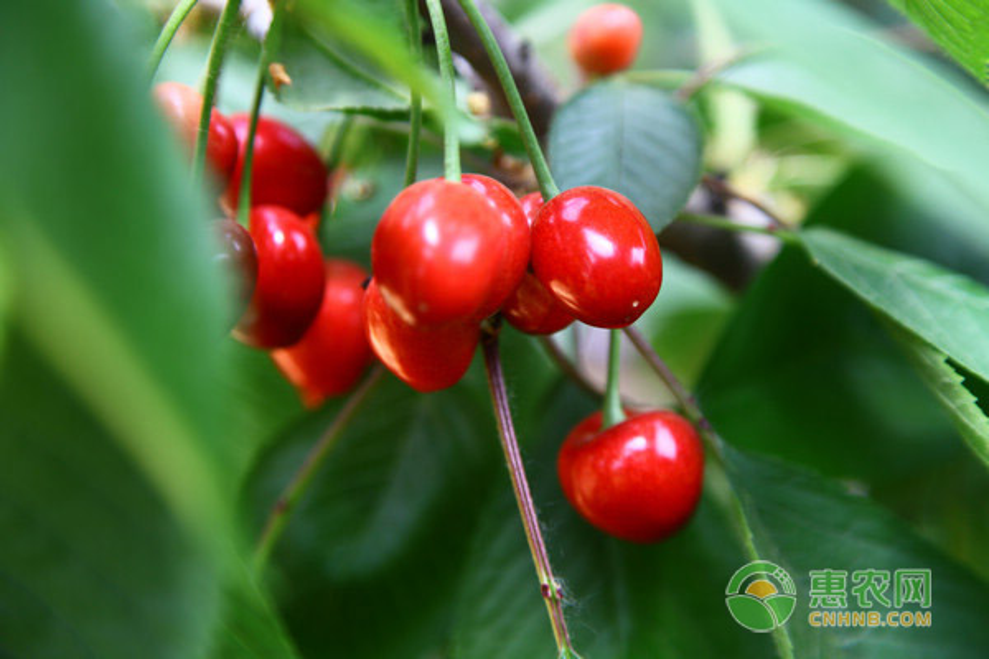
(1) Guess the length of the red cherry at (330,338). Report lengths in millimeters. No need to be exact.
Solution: 23
